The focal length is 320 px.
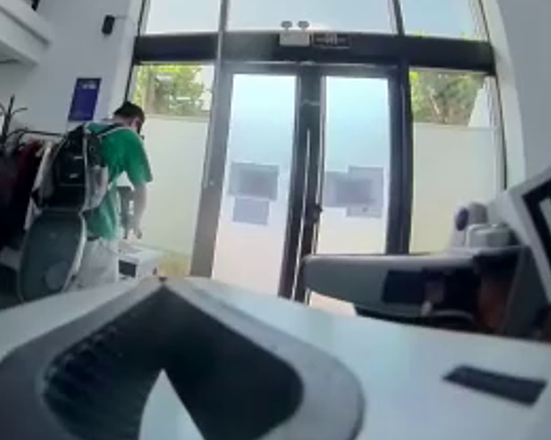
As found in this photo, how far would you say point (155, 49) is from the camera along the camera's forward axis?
2.72 meters

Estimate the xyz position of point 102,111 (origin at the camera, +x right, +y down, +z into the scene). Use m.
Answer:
(-1.527, -0.941, 2.459)

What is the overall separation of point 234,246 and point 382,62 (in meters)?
2.10

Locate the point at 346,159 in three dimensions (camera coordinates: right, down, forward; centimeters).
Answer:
(61.7, -49.4, 281.9)

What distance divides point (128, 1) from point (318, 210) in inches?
108.21

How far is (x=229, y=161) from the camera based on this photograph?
2.81 meters

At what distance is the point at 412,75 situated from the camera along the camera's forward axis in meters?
2.79

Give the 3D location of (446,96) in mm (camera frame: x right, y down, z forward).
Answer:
(1608, -1011, 2806)

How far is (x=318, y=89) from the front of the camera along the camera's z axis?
9.146ft

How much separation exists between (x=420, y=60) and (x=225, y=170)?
2053 millimetres

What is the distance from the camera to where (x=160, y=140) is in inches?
110.72

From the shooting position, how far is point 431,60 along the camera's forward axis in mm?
2746

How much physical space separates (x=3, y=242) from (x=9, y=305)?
0.53 m

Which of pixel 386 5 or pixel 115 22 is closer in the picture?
pixel 115 22

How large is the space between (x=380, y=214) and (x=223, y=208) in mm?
1323

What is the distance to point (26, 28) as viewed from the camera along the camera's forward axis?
2.09 metres

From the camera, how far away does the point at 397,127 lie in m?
2.80

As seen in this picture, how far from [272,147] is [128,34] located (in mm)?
1826

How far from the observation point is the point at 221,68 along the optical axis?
2.73 m
